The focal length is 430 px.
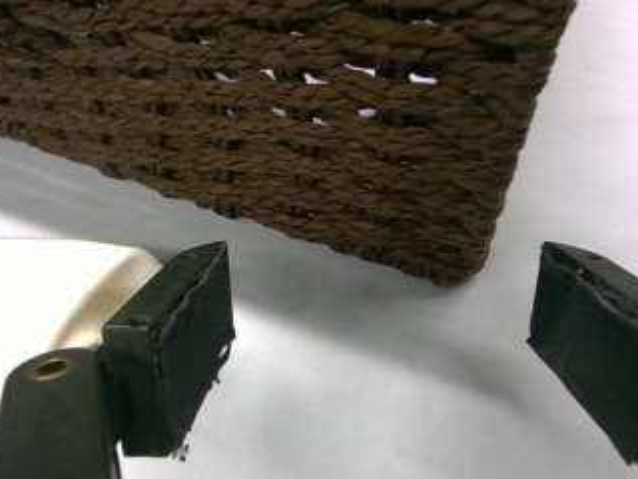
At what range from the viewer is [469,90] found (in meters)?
0.083

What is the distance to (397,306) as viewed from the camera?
12.9cm

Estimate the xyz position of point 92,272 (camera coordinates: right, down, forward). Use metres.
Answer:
(-0.056, 0.008, 0.111)

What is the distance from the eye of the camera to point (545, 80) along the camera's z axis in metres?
0.074

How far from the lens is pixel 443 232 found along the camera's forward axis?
114 mm

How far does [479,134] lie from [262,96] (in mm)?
54

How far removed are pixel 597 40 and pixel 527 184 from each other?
11.9 centimetres

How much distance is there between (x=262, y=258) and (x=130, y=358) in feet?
0.267

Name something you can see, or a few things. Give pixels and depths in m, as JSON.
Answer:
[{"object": "cream sock", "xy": [12, 300], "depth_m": 0.111}]

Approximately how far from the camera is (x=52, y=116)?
0.161 meters

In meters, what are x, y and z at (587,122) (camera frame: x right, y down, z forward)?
(0.112, -0.049, 0.173)

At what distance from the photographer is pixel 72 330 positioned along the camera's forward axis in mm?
108

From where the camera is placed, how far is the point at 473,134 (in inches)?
3.44

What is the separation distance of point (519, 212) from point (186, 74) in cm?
11.4

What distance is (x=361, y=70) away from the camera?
0.089 m

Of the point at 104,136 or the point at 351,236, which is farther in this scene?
the point at 104,136

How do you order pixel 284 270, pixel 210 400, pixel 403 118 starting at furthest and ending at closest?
pixel 284 270 → pixel 210 400 → pixel 403 118

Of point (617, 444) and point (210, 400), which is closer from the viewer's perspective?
point (617, 444)
